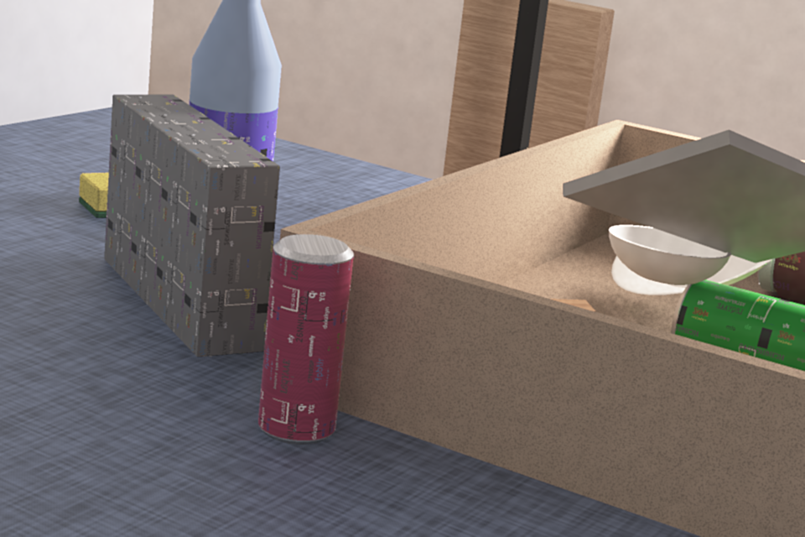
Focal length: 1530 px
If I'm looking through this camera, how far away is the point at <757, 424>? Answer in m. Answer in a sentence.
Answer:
The point at <757, 424> sits 0.929 m from the camera.
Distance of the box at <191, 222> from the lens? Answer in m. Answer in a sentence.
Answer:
Along the camera's viewing axis, the box at <191, 222> is 1.153 m out.
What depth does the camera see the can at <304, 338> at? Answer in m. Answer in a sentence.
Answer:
The z-distance from the camera to the can at <304, 338> is 1.002 m.
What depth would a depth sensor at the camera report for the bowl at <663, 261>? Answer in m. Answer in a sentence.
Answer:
The image puts the bowl at <663, 261> at a depth of 1.200 m.
